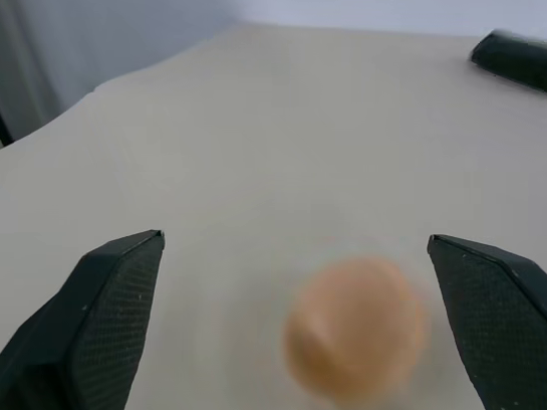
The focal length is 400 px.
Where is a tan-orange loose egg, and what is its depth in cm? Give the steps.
Position in the image: (354, 329)
Opposite edges: (310, 280), (398, 385)
Apparent size = sqrt((398 - 310)^2 + (385 - 280)^2) = 137 px
True size ≈ 4.4 cm
Distance = focal length * true size / apparent size = 400 * 4.4 / 137 = 12.8 cm
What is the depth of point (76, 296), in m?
0.065
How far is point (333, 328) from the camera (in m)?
0.131
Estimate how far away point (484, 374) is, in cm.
7.7
